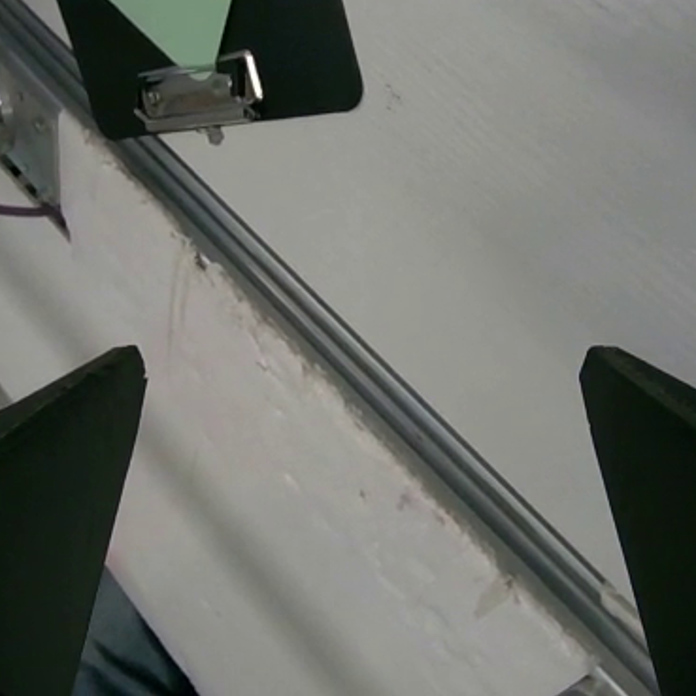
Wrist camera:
Query: Is a right pan the correct fix for the clipboard seen at <215, 29> being off-centre? Answer in JSON.
Result: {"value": "no"}
Query: To put the metal clip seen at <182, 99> at the image centre by turning the camera, should the camera turn left or right? Answer in JSON.
Result: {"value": "left"}
Query: If I nudge the metal clip horizontally to increase its separation from the gripper, does it move right or left? Answer in JSON.
Result: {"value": "left"}
